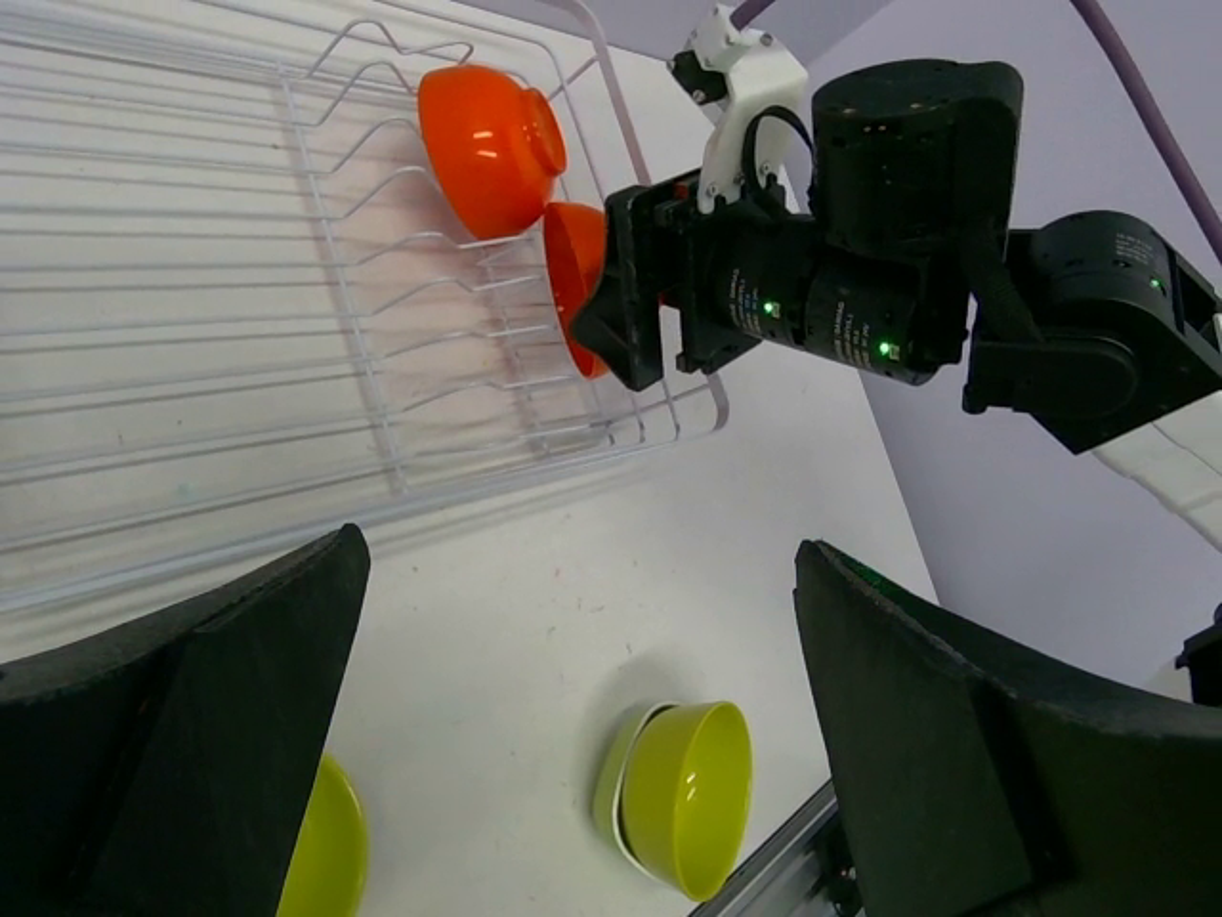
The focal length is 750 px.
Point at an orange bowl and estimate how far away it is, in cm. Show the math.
Location: (493, 142)
Edge pixels: (468, 65), (523, 230)
Size in the image = sqrt((523 - 468)^2 + (230 - 65)^2) = 174 px
Real size: about 10.0 cm
Distance from the camera = focal length * real size / size in the image = 750 * 10.0 / 174 = 43.1 cm
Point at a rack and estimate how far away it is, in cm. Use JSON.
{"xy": [264, 348], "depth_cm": 41.5}
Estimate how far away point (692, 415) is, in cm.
64.2
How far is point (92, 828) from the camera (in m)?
0.073
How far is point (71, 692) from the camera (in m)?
0.072
